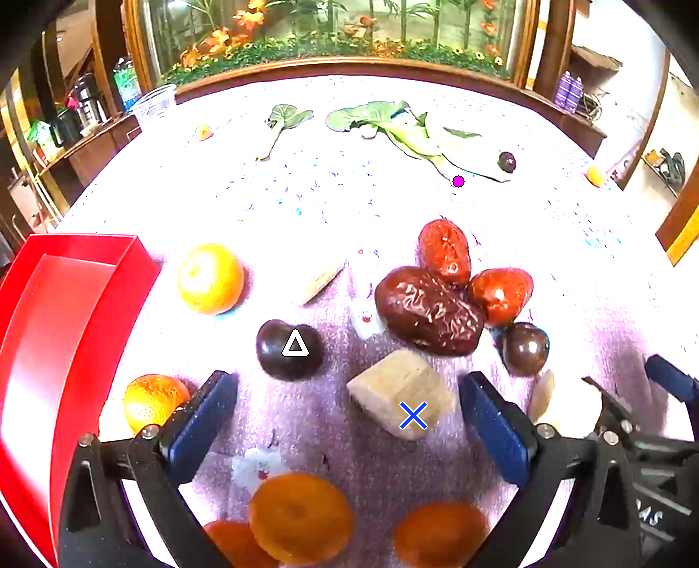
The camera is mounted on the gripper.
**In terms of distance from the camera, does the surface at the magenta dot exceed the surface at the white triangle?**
Yes.

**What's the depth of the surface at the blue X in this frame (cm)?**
8.0 centimetres.

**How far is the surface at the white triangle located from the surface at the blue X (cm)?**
5.1 centimetres.

